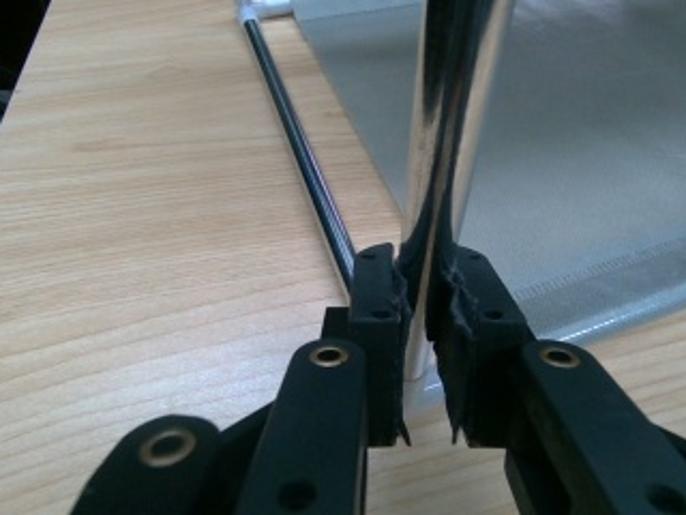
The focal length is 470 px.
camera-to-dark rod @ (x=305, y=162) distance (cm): 20.9
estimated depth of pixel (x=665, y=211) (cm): 18.8
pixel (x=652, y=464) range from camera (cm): 4.9
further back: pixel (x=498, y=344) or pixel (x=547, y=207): pixel (x=547, y=207)
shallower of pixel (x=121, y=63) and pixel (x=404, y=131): pixel (x=404, y=131)
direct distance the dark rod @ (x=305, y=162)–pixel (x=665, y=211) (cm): 15.6
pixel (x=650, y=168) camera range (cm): 20.4
